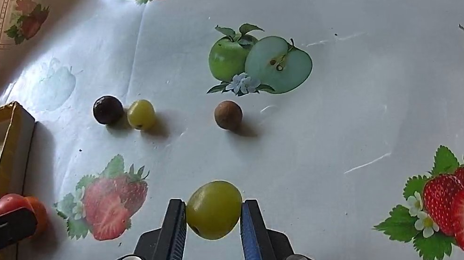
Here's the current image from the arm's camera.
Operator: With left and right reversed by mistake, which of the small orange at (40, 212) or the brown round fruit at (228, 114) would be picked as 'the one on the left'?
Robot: The brown round fruit.
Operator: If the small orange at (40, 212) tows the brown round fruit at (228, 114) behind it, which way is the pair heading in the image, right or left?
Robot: Left.
